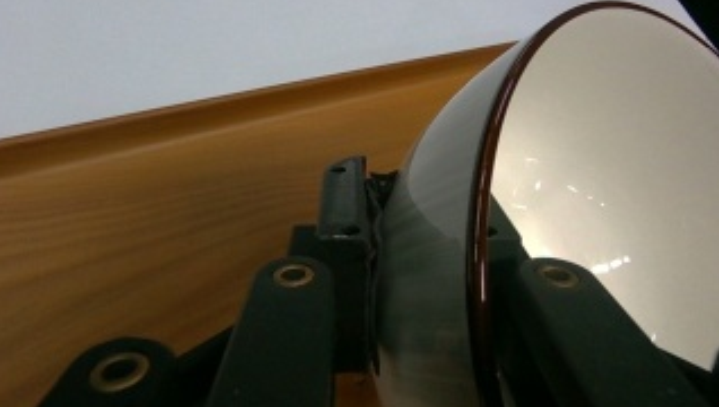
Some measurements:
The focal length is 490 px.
The straight-line distance between the bowl located at (652, 193) and the spot at (688, 188) is 1.1 cm.
The z-distance from the camera to the spot at (530, 215) is 18.3 cm.
The distance between the lens and the bowl located at (652, 193) is 17.6 cm.
The spot at (582, 159) lies at a distance from the spot at (478, 23) of about 16.1 cm.
Measured from the camera, the spot at (670, 163) is 17.1 cm away.
The camera sees the spot at (582, 159) at a depth of 17.7 cm.
The spot at (711, 315) sits 16.8 cm from the camera.
